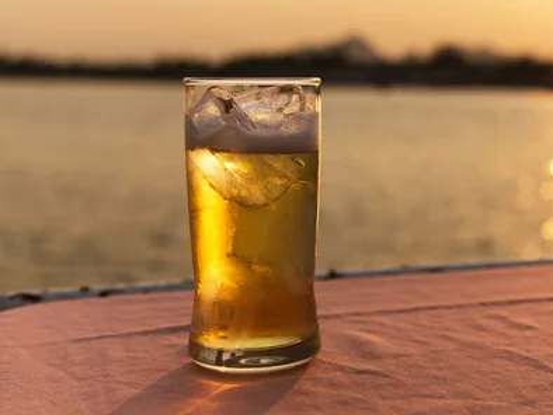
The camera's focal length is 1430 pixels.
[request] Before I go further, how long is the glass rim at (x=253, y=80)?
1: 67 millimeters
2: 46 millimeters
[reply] 1
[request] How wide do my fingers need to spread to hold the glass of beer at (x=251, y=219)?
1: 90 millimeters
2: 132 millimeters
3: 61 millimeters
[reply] 3
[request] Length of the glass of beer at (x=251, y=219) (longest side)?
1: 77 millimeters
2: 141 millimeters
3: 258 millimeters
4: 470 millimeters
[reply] 2
